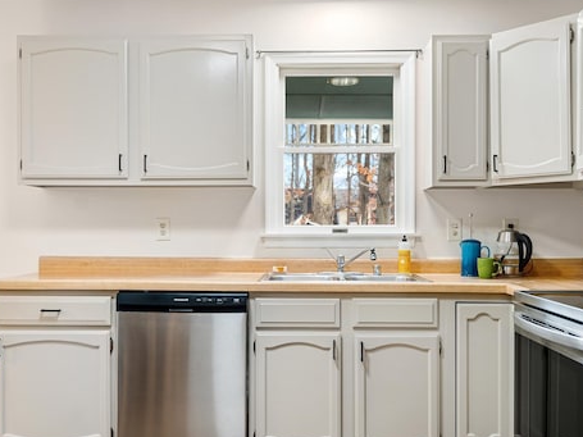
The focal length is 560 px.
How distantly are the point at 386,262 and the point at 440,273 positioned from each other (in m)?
0.30

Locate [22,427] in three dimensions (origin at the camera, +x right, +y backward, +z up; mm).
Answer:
(-1186, -2489, -923)

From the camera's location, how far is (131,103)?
2.79m

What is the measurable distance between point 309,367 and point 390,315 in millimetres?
419

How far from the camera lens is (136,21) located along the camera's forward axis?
10.3ft

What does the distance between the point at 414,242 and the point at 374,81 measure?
0.93 meters

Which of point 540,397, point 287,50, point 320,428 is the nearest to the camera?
point 540,397

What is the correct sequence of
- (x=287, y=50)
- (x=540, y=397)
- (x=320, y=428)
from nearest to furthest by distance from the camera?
(x=540, y=397) < (x=320, y=428) < (x=287, y=50)

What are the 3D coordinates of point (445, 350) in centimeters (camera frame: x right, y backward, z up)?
(68, -241, -58)

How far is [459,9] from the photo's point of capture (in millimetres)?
3062

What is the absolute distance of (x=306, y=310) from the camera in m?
2.44

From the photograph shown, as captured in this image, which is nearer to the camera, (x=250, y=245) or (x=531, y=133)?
(x=531, y=133)

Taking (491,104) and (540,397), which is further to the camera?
(491,104)

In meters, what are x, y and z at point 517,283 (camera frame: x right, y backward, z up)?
(1.01, -2.46, -0.29)

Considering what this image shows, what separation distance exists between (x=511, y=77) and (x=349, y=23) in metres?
0.95

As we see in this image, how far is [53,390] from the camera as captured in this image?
2.48m

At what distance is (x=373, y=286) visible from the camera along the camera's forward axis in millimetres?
2416

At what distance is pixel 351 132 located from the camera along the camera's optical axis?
3136 millimetres

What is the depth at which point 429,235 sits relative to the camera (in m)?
3.03

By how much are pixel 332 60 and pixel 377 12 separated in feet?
1.20

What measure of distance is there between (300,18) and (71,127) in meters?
1.34

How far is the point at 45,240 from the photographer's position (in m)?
3.13

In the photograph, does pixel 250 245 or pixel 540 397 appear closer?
pixel 540 397
